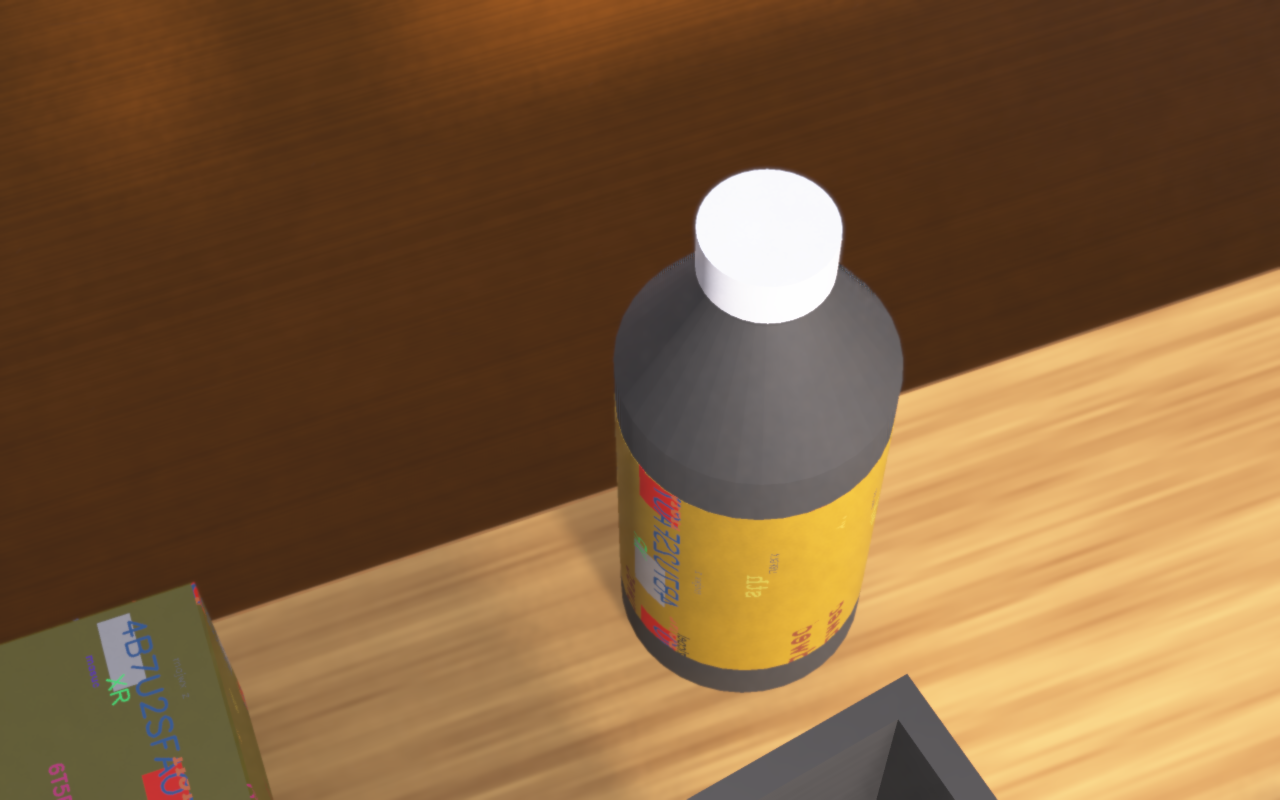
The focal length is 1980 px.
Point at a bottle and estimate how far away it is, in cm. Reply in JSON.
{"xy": [752, 439], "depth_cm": 42.7}
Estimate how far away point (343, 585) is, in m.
0.546
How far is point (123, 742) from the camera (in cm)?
45.1
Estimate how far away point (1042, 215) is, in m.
1.139
